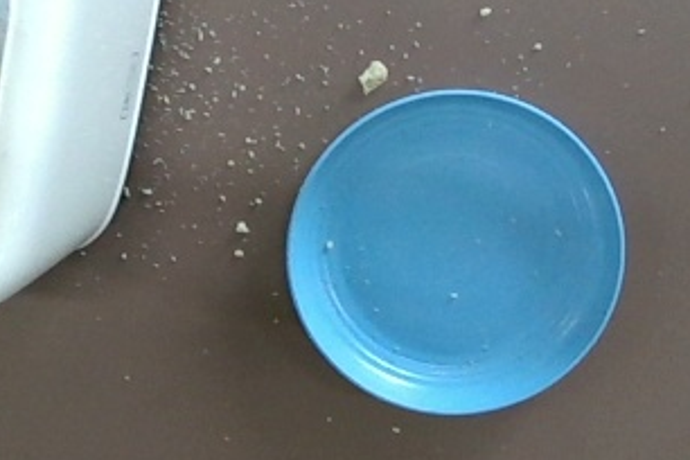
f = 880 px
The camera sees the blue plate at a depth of 53.0 centimeters.
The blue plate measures 19.7 centimeters across.
